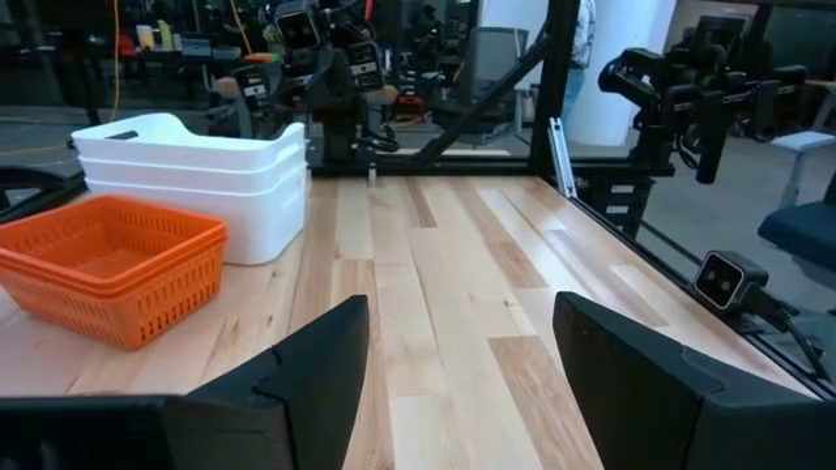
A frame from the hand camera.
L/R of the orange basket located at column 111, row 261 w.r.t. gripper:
left
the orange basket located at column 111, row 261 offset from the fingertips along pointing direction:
11.2 inches
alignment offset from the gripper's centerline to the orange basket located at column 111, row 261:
12.6 inches left, 4.2 inches down
